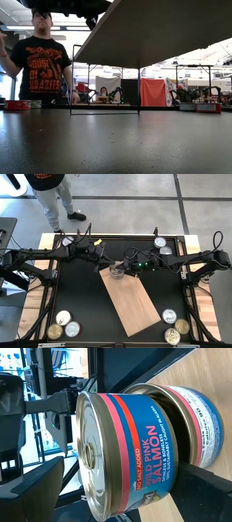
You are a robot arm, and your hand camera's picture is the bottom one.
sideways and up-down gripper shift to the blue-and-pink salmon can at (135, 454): 0.8 centimetres right; 2.0 centimetres up
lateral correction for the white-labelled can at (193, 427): 4.6 centimetres right
